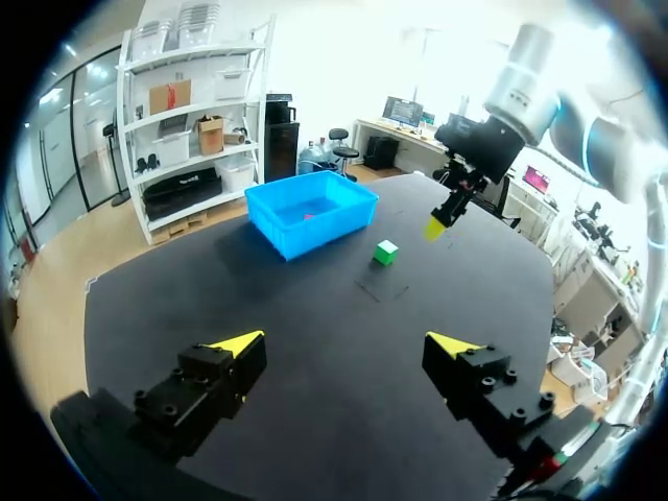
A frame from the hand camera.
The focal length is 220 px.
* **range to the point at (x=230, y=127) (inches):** 63.0
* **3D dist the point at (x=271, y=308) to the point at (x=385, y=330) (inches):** 6.3
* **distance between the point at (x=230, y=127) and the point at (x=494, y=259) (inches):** 86.5
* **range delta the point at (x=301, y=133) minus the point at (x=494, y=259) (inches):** 65.1
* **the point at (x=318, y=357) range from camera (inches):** 9.6
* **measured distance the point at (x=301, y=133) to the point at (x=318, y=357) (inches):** 95.5
